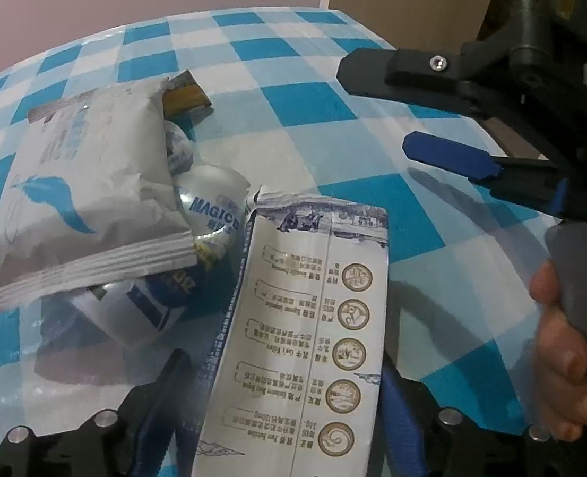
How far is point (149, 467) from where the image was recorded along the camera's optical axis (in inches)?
2.41

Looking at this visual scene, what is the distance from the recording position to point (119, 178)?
104 millimetres

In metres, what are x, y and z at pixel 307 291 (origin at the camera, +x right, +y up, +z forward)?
(0.005, -0.018, 0.111)

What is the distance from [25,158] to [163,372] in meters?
0.123

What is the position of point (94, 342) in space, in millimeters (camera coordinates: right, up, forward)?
(-87, -44, 118)

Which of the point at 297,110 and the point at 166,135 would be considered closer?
the point at 166,135

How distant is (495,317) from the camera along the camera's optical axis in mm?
147

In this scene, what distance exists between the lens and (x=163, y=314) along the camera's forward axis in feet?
0.344

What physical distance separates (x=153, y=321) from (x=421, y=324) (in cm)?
11.6

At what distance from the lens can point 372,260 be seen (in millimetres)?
120

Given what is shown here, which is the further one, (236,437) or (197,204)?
(197,204)

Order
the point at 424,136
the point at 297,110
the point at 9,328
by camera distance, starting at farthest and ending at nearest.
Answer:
1. the point at 297,110
2. the point at 424,136
3. the point at 9,328

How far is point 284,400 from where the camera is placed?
0.296 feet

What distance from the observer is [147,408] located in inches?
2.85

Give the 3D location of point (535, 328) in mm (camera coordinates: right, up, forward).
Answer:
(142, -48, 146)

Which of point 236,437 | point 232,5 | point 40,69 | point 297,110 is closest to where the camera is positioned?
point 236,437

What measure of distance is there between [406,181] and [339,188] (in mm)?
47

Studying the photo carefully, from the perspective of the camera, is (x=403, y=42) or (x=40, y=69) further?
(x=403, y=42)

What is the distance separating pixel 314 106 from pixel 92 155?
166 mm

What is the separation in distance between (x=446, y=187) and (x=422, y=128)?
0.215ft

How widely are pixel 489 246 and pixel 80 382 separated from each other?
9.04 inches

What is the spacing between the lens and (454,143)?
0.562 feet

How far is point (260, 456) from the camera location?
79 millimetres
